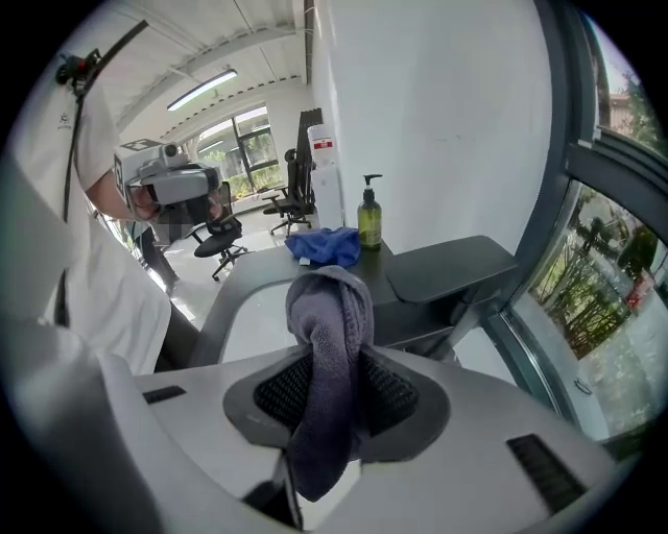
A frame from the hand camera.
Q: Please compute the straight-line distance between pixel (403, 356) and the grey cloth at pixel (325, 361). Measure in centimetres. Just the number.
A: 4.8
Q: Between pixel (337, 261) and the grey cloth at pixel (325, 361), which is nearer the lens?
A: grey cloth at pixel (325, 361)
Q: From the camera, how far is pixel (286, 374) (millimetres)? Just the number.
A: 70
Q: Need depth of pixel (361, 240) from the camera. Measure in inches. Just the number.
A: 16.0
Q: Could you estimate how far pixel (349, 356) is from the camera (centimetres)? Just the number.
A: 9.3
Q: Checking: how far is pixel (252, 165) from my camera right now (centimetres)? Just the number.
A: 331.8
